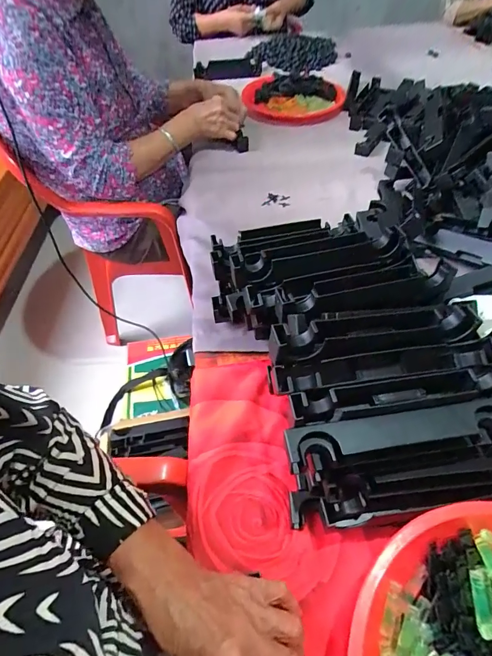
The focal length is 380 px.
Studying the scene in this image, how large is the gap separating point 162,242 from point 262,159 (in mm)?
298

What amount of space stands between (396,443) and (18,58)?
80.3cm

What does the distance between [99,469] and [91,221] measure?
682mm

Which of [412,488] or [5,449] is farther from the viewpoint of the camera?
[412,488]

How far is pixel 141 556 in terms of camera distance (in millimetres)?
305

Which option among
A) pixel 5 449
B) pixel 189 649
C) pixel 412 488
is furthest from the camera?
pixel 412 488

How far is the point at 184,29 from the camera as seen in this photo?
1.59 meters

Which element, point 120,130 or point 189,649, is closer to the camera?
point 189,649

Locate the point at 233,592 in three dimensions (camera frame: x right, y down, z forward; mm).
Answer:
(-10, 208, 299)

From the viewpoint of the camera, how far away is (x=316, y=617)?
0.33 m

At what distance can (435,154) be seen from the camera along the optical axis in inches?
25.15

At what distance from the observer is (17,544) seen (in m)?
0.21

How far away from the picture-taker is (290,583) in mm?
345

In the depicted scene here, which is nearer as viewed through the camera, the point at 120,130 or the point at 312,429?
the point at 312,429

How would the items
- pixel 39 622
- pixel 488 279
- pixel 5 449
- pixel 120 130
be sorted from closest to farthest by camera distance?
pixel 39 622
pixel 5 449
pixel 488 279
pixel 120 130

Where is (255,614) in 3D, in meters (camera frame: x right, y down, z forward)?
(0.007, 0.218, 0.290)

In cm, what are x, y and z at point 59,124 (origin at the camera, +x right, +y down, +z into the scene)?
(-33.3, -36.3, 67.9)

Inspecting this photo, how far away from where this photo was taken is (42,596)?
20.1 cm

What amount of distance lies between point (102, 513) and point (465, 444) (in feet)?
1.00

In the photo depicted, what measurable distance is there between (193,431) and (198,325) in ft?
0.53

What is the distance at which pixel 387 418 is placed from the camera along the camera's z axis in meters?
0.31

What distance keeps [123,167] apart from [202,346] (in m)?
0.45

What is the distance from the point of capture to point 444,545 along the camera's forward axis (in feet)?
1.06
